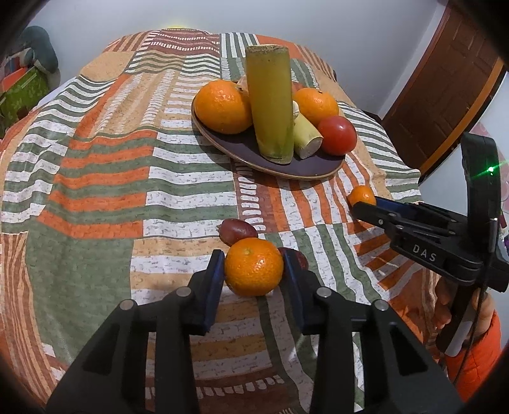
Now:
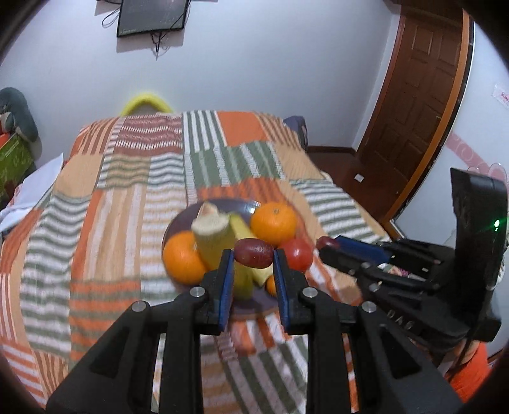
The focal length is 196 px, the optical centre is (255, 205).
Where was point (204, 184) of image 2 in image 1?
[240, 77]
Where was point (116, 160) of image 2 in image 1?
[149, 54]
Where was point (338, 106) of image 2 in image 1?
[371, 71]
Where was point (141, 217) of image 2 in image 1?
[171, 89]
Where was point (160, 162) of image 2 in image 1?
[195, 58]
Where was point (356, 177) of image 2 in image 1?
hidden
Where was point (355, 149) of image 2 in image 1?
[381, 117]
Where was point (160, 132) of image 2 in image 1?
[197, 40]
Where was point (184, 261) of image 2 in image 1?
[222, 96]
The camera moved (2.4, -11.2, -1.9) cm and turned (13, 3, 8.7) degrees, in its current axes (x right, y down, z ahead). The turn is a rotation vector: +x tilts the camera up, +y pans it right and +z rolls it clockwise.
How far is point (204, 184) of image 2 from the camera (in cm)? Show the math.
Same point in image 1: (240, 77)
Lens distortion: too large to triangulate
Depth by eye: about 36.7 cm
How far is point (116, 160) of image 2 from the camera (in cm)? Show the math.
Same point in image 1: (149, 54)
Lens distortion: too large to triangulate
Depth by eye: about 33.5 cm
